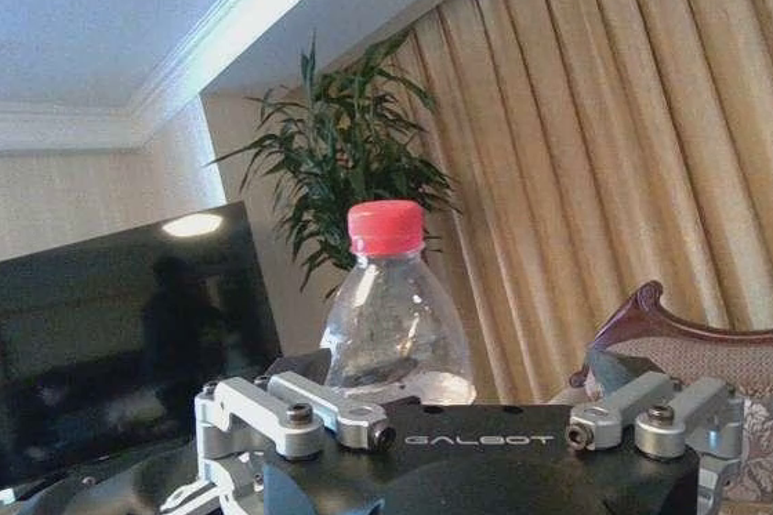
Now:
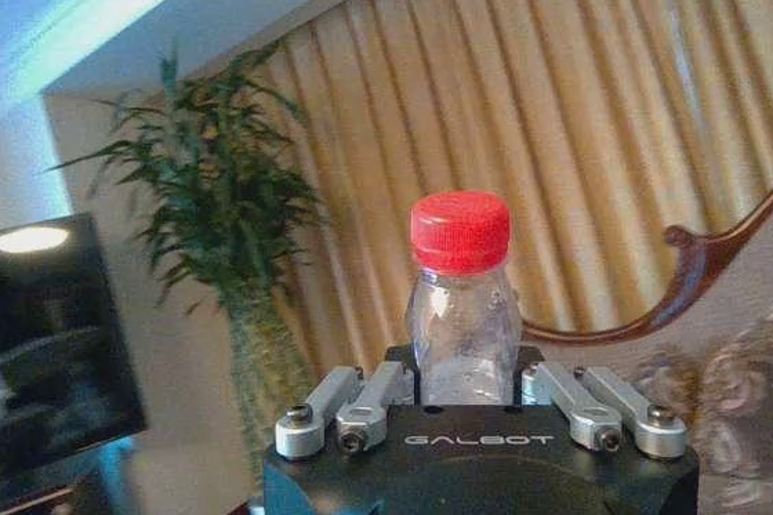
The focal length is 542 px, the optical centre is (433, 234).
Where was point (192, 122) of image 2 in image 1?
[329, 113]
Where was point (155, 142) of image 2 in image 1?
[296, 135]
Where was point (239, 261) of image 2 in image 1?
hidden
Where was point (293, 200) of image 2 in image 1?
[424, 187]
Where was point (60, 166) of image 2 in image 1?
[217, 160]
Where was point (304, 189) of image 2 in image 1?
[434, 176]
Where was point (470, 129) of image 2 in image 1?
[606, 107]
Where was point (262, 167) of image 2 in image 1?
[394, 155]
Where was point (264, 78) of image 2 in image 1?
[395, 66]
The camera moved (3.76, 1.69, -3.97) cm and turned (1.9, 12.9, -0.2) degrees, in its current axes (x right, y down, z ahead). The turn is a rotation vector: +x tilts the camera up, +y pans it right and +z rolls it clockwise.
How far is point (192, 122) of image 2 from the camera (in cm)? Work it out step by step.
Same point in image 1: (329, 113)
Lens distortion: small
Without the rotation = (329, 113) rotated by (-1.9, -12.9, 0.2) degrees = (196, 123)
Shift in x = 196 - 192 = 4 px, too small to triangulate
Depth by eye ≈ 215.1 cm
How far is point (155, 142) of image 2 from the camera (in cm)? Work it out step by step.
Same point in image 1: (296, 135)
Lens distortion: small
Without the rotation = (296, 135) rotated by (-1.9, -12.9, 0.2) degrees = (157, 145)
Shift in y = 145 - 142 = 3 px, too small to triangulate
Depth by eye ≈ 219.1 cm
